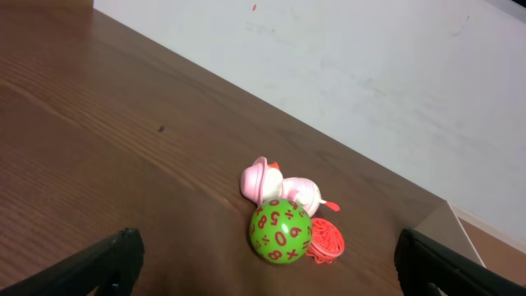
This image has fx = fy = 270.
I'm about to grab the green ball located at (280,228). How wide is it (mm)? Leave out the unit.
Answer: 62
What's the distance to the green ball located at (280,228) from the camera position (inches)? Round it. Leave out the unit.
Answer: 10
